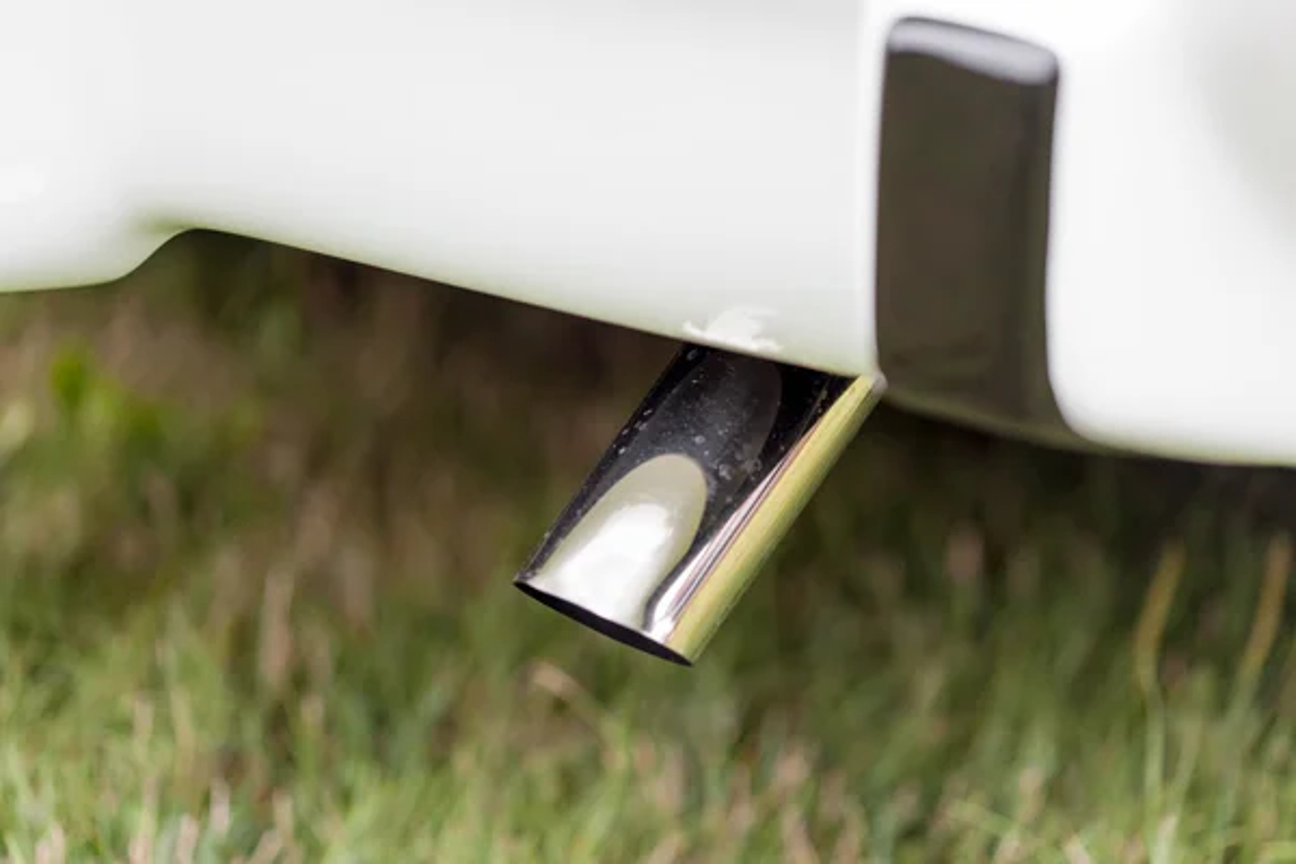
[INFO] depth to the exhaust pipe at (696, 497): 85 centimetres
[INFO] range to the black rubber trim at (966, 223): 75 centimetres
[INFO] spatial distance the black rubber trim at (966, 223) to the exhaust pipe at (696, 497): 16 centimetres
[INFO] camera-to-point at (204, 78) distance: 86 centimetres
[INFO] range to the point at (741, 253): 79 centimetres
